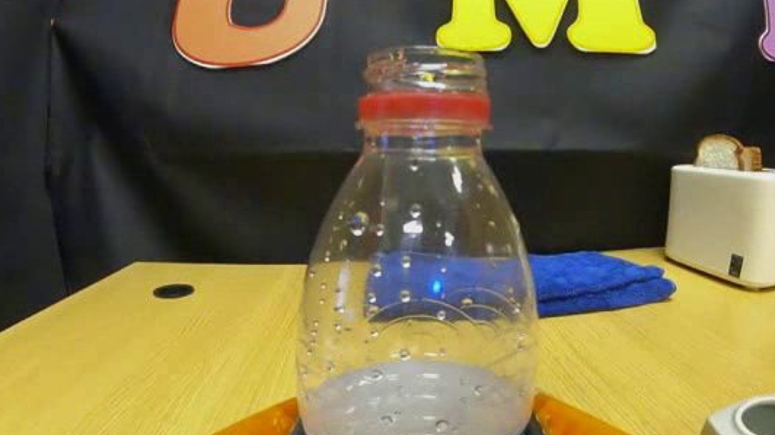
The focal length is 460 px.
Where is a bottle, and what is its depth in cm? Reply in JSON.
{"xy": [414, 349], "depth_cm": 9.3}
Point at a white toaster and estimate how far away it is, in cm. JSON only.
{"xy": [737, 208], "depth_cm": 47.8}
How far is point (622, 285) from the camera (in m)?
0.459
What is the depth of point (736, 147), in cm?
52.4
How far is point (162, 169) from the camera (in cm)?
64.0
